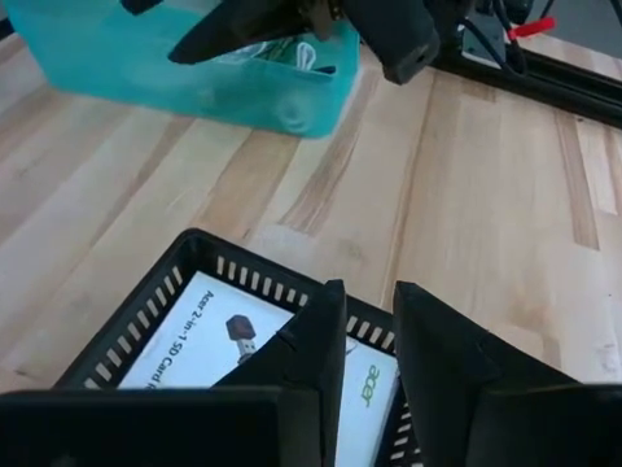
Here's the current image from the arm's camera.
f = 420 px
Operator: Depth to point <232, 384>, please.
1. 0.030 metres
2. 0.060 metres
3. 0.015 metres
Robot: 2.
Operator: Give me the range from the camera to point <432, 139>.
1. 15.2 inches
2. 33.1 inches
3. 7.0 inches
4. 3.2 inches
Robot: 1.
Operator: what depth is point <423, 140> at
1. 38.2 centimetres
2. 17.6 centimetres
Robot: 1.
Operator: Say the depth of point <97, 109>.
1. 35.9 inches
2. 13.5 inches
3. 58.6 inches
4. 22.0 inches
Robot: 2.
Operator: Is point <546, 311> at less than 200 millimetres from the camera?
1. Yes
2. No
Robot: 2.
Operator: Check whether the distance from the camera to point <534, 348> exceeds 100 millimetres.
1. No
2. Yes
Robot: 2.
